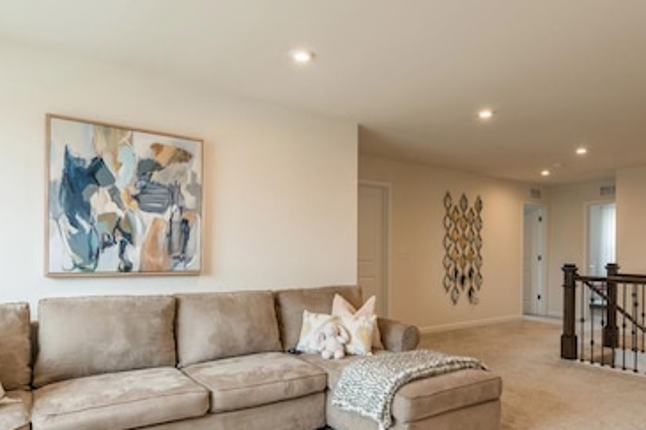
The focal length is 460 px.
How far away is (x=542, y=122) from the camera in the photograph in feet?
14.4

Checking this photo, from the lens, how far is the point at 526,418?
10.0 ft

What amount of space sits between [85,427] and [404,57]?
8.89ft

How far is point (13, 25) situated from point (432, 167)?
509cm

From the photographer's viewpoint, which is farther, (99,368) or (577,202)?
(577,202)

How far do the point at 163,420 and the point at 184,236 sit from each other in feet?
4.64

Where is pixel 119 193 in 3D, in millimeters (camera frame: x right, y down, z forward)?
(-1346, -130, 3118)

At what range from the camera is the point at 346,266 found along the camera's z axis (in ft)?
14.1

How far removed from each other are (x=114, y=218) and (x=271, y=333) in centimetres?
132

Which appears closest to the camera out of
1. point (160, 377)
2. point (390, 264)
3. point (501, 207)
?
point (160, 377)

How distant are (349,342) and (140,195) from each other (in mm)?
1763

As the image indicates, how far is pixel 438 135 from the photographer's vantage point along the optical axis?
491 centimetres

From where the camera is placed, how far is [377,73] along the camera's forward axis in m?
3.27

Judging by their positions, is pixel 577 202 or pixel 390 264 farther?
pixel 577 202

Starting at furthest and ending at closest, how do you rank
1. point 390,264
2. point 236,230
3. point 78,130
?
point 390,264 → point 236,230 → point 78,130

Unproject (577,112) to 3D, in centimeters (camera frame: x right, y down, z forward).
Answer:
(220, -87, 404)

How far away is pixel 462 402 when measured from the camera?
2489 mm

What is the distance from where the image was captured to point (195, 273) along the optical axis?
11.2 ft

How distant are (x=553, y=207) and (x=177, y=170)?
22.9 ft

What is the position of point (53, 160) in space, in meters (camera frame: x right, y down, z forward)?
(-1.66, -0.33, 2.92)

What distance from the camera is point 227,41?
9.28 feet

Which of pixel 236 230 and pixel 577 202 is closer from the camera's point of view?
pixel 236 230

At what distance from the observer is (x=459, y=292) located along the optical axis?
22.2ft
